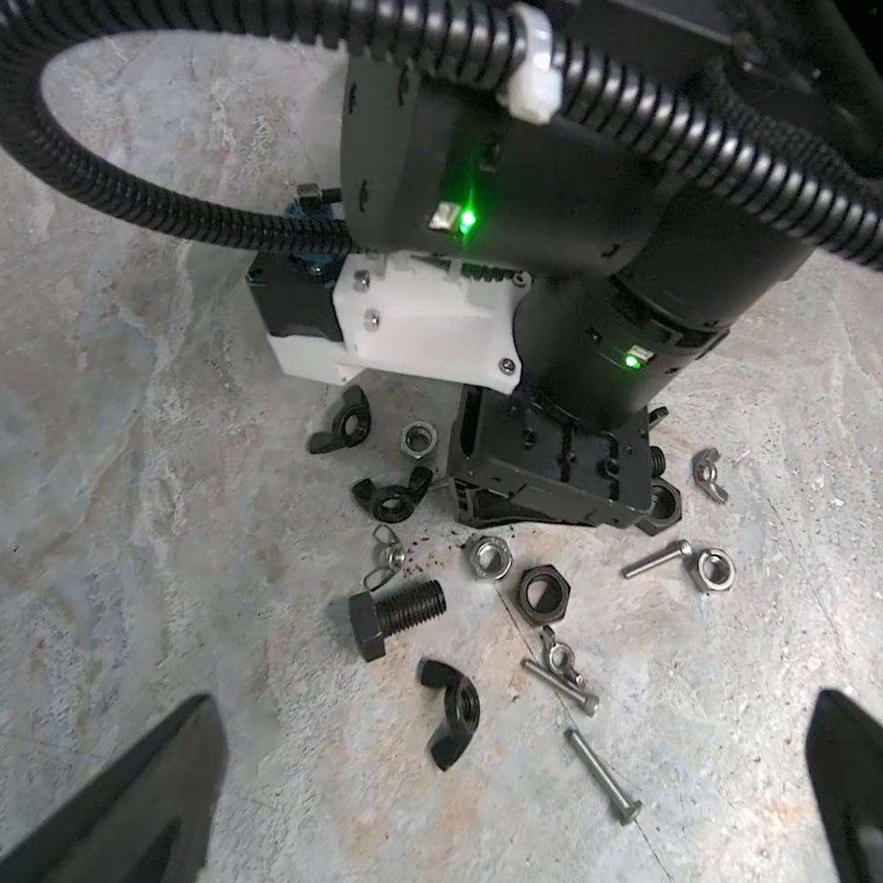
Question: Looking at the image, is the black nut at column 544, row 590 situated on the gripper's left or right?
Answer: right

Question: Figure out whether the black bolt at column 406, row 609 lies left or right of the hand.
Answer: left

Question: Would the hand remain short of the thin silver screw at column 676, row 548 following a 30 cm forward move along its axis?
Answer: No

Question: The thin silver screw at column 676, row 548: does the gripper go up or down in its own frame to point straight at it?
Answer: down

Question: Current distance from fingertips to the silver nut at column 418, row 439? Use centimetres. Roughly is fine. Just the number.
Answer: 23

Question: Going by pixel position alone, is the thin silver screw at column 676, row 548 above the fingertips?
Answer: Yes

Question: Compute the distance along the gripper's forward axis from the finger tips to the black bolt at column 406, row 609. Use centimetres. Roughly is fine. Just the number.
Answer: 13

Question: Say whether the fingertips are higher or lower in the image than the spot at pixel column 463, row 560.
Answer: Lower

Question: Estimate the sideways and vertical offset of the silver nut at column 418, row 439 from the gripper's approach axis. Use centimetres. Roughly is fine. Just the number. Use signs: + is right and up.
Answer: [-5, -9]

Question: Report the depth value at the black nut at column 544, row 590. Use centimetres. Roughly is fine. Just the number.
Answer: 29

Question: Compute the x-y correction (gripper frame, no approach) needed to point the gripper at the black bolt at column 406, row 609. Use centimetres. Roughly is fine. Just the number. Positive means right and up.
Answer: [-5, -12]

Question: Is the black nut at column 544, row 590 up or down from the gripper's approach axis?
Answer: down

